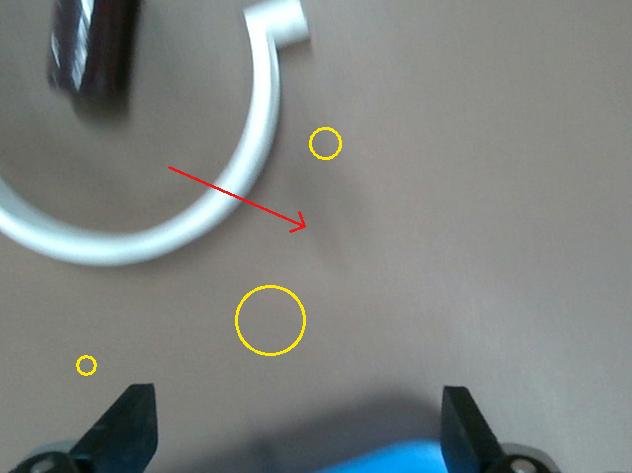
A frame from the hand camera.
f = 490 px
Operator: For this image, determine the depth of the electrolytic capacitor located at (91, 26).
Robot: 211 mm
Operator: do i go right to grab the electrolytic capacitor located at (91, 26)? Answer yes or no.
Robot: no
